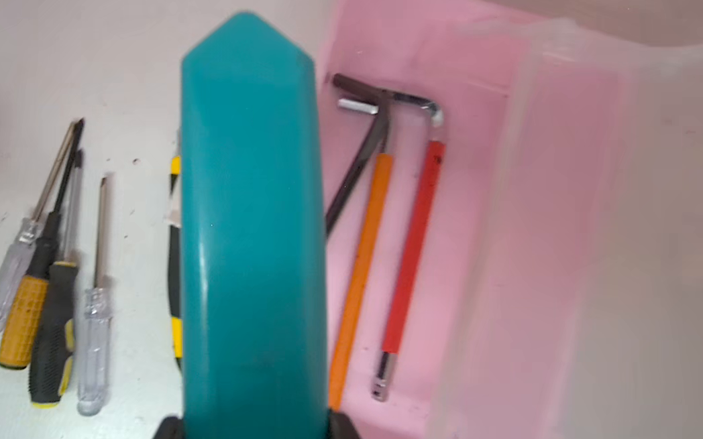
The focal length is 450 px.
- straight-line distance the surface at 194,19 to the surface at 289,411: 11.8 inches
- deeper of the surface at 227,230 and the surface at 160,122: the surface at 160,122
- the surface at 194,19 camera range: 12.1 inches
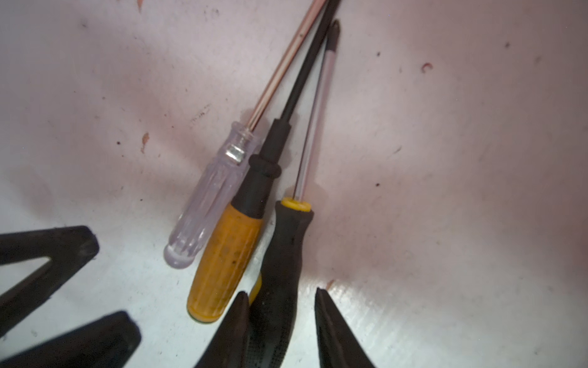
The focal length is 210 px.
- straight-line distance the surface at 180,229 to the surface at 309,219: 2.5 inches
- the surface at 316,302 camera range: 3.6 inches
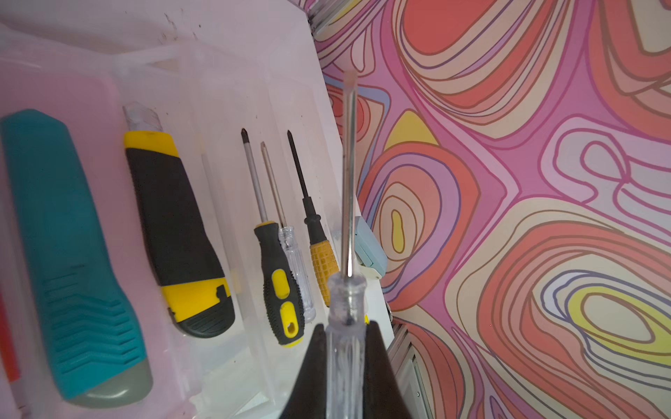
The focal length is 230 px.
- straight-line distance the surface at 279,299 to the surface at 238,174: 3.6 inches
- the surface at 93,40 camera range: 8.8 inches
